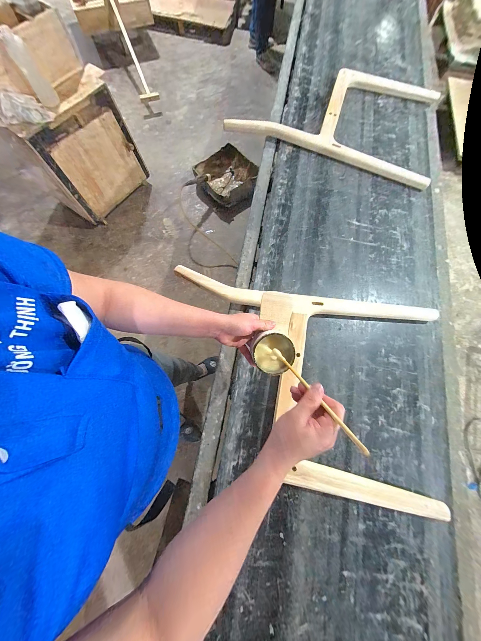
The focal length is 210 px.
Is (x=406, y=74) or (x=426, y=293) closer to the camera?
(x=426, y=293)

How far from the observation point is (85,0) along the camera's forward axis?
1.487 m

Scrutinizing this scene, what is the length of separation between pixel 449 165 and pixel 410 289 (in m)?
2.067

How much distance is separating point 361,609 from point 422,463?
0.339 meters

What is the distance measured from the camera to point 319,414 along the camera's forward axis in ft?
0.934

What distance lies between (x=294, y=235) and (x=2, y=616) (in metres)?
0.813

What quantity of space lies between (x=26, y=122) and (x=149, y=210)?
2.314ft

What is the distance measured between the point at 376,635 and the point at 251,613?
26.5 cm

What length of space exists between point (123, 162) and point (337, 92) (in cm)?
121.7

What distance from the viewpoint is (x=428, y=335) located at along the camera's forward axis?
625 mm

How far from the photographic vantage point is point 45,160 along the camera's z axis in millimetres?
1008

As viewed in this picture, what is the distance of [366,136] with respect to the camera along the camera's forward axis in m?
0.845

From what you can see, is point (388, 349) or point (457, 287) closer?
point (388, 349)

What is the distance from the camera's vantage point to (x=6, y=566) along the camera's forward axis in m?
0.134

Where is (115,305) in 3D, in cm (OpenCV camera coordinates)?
(-20.1, -2.4, 33.9)

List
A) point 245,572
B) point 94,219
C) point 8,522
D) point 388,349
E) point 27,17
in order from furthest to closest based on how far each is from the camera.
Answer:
point 94,219, point 27,17, point 388,349, point 245,572, point 8,522

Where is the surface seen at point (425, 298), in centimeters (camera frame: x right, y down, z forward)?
(57.9, -7.1, 66.8)

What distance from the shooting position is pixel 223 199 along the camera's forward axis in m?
1.516

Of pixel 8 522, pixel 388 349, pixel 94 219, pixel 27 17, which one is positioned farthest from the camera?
pixel 94 219

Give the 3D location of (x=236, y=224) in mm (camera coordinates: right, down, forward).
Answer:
(-33, -711, 1547)

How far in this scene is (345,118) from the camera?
2.797ft

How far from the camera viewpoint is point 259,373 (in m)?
0.587

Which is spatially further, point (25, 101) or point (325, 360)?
point (25, 101)
